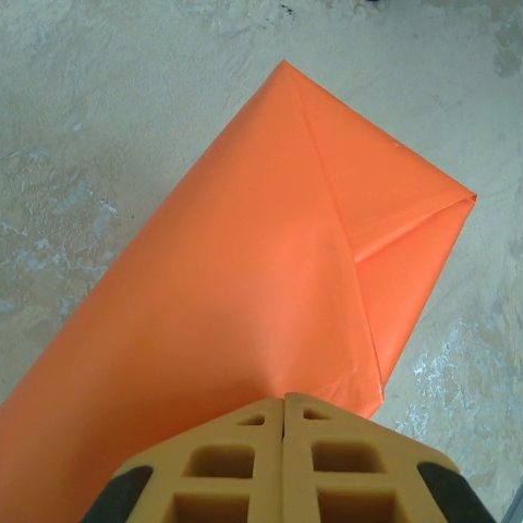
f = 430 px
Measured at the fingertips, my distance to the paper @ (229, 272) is 3 centimeters.
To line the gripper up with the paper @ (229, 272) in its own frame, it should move 1 centimeter left and 3 centimeters up.
